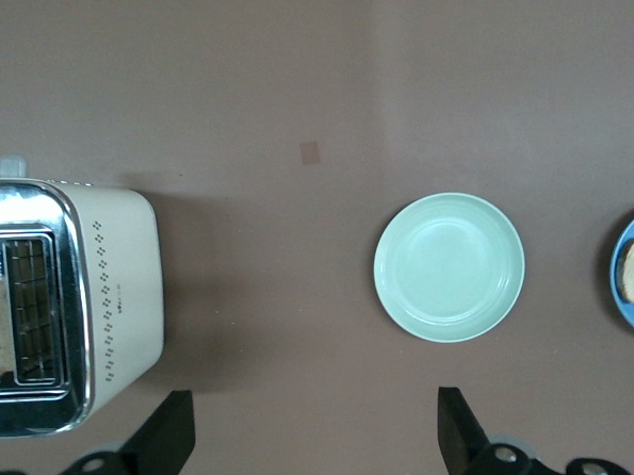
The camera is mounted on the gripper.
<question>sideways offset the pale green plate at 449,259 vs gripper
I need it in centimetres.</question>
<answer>Measured left/right from the fingertips, the pale green plate at 449,259 sits 15.0 centimetres right.</answer>
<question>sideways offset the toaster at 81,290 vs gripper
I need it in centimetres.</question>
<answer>Measured left/right from the fingertips, the toaster at 81,290 sits 23.7 centimetres left.</answer>
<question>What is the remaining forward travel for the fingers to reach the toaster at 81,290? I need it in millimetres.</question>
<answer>The forward offset of the toaster at 81,290 from the gripper's fingertips along the gripper's pointing direction is 221 millimetres.</answer>
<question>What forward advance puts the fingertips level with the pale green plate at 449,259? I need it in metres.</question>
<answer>Depth-wise, along the approach, the pale green plate at 449,259 lies in front of the fingers by 0.394 metres.</answer>
